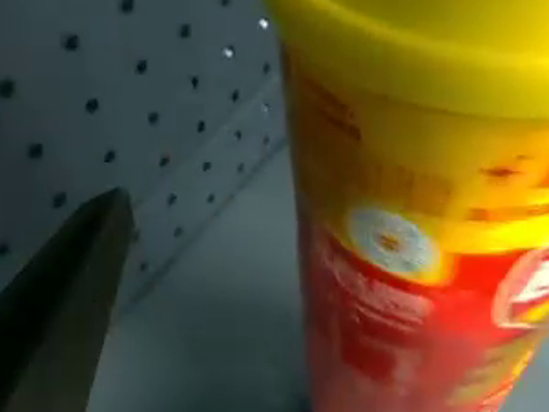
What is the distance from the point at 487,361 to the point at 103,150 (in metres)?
0.156

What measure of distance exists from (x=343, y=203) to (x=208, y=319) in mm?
199

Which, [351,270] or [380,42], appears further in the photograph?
[351,270]

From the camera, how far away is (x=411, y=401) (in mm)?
138

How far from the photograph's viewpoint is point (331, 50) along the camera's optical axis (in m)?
0.074

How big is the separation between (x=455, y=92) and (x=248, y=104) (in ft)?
0.783

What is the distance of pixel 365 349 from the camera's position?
12.7 centimetres

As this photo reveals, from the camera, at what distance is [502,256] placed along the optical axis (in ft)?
0.307

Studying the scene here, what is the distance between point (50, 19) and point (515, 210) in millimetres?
151

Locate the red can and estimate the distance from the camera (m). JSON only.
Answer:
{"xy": [431, 321], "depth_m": 0.110}

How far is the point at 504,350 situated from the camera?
0.120 metres

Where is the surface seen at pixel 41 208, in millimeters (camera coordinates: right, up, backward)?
(-79, -1, -210)

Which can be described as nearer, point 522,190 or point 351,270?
point 522,190

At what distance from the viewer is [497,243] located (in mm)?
89

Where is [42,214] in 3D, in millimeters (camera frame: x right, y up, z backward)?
(-79, -3, -212)

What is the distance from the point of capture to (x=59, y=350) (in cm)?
9.5

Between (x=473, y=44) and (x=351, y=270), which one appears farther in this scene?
(x=351, y=270)

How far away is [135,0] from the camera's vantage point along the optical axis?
0.687 feet
